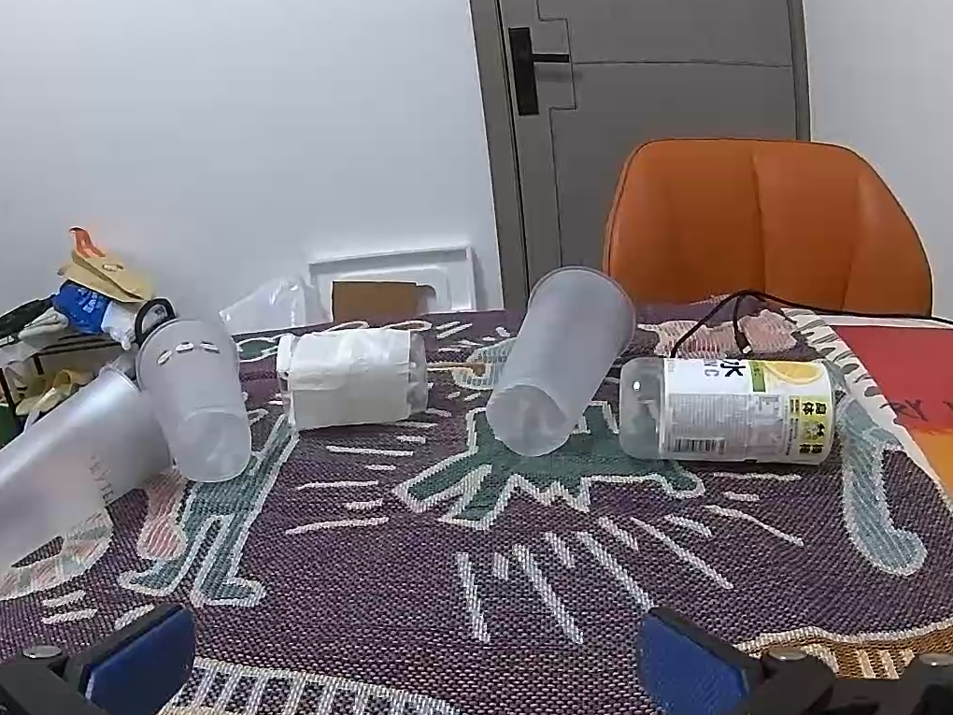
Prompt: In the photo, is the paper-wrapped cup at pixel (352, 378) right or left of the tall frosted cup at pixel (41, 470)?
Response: right

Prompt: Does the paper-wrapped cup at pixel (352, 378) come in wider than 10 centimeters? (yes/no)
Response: No

